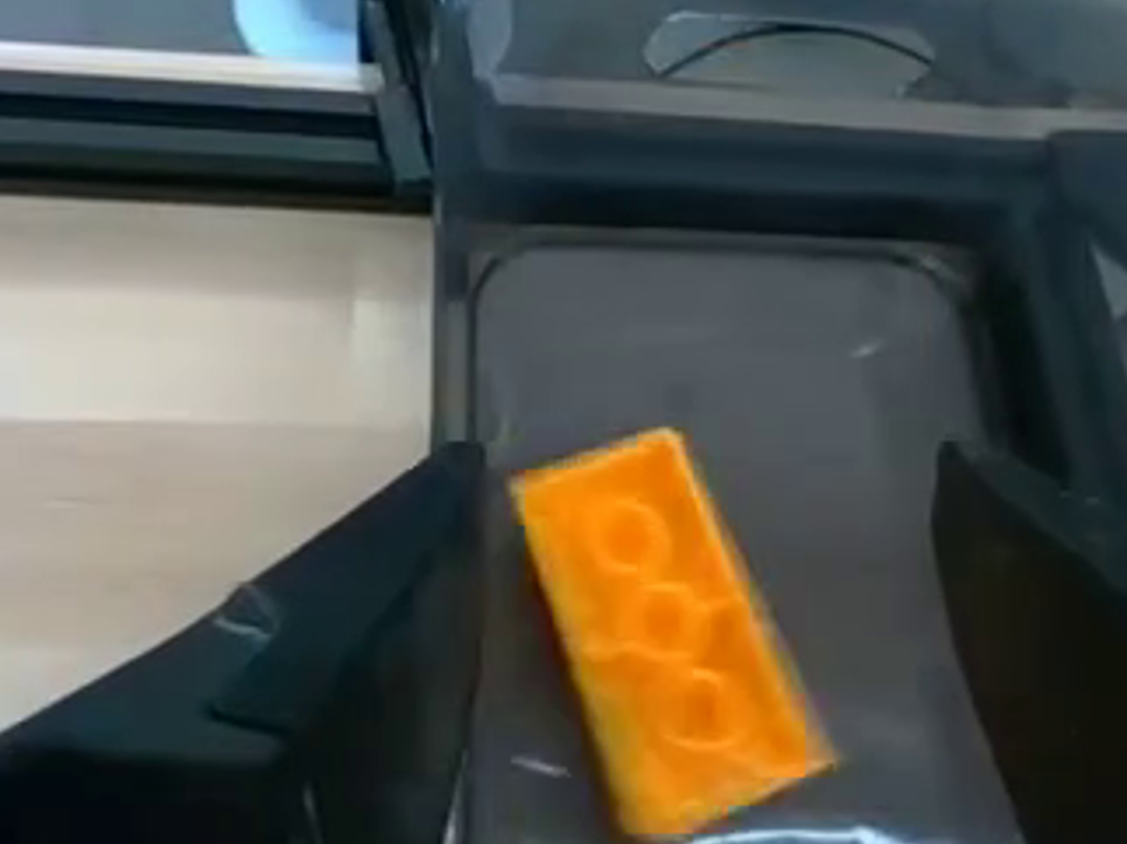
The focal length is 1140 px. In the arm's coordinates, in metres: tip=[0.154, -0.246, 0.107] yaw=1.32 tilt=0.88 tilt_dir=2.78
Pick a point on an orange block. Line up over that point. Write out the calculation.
Orange block: pixel (666, 628)
Going straight down, the gripper lands at: (627, 686)
Gap right in the picture ~ 0.006 m
Gap up in the picture ~ 0.010 m
Picture right, in the arm's axes = (cos(yaw), sin(yaw)) = (cos(1.32), sin(1.32)) = (0.248, 0.969)
Picture up, in the arm's axes = (-sin(yaw), cos(yaw)) = (-0.969, 0.248)
Move = gap right * picture right + gap up * picture up = 0.006 * (0.248, 0.969) + 0.010 * (-0.969, 0.248) = (-0.008, 0.008) m
Target = tip + move = (0.154, -0.246) + (-0.008, 0.008) = (0.146, -0.238) m
Length of the move = sqrt((-0.008)**2 + 0.008**2) = 0.011 m
Lined up to begin with (within 0.02 m)? 0.011 < 0.02, so yes
